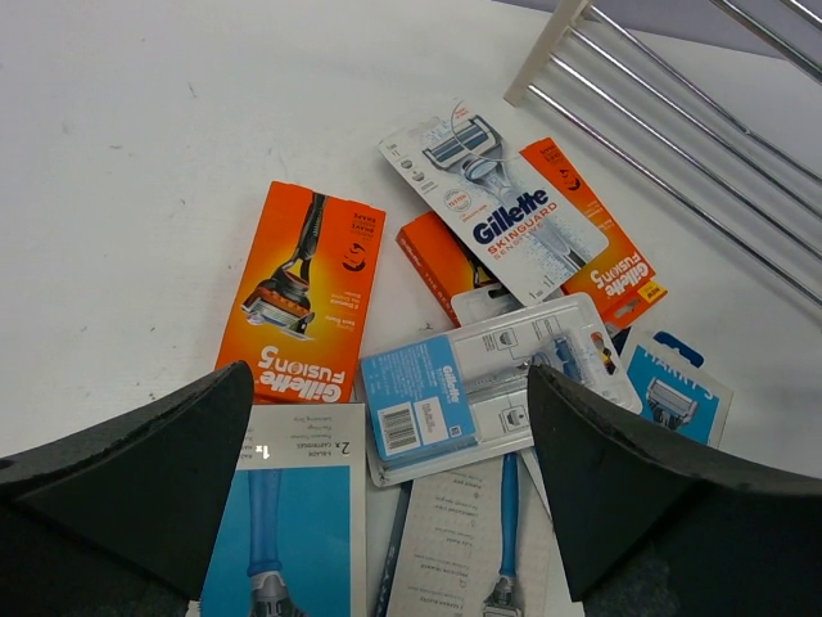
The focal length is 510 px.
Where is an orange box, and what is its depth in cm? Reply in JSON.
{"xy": [296, 324], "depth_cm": 38.4}
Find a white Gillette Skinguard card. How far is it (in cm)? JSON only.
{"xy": [515, 221], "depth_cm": 43.3}
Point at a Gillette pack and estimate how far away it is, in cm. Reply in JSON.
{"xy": [446, 395], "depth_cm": 36.0}
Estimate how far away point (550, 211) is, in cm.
44.5
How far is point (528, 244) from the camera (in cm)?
42.4
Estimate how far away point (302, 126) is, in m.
0.471
